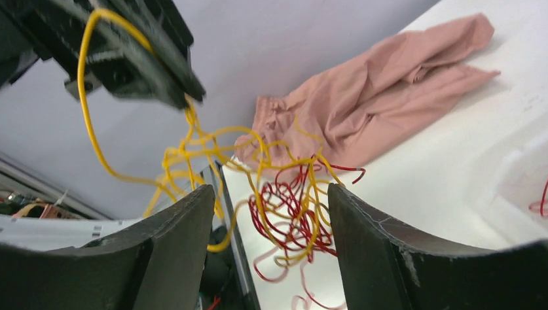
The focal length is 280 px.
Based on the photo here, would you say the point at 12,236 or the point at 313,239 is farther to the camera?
the point at 313,239

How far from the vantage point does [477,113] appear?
399mm

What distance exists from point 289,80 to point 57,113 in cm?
48.0

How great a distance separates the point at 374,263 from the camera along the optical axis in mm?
81

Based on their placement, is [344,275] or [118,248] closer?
[118,248]

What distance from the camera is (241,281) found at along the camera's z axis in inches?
17.22

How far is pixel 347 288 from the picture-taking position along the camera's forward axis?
11.1 cm

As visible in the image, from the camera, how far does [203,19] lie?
536 millimetres

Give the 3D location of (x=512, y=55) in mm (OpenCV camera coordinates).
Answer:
(361, -150, 427)

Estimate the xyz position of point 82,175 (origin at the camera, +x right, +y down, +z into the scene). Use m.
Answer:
(-0.428, 0.046, 0.623)

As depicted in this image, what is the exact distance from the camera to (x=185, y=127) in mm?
640

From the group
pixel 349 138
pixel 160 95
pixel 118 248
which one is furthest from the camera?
pixel 349 138

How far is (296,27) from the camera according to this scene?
59.8 cm

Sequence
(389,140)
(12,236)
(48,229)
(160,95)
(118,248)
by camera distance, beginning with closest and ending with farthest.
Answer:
(118,248) < (160,95) < (12,236) < (48,229) < (389,140)

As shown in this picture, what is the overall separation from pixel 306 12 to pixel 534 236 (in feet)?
1.725

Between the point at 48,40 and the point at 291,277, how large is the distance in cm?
37.2

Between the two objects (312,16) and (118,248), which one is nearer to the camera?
(118,248)

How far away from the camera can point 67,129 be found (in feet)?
1.847

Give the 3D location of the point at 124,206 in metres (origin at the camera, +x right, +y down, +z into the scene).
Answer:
(-0.373, 0.128, 0.697)

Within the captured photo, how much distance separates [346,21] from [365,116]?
0.916ft

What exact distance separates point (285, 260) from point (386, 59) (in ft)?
1.246

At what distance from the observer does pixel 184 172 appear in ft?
2.286

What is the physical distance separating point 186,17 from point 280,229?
0.421 meters
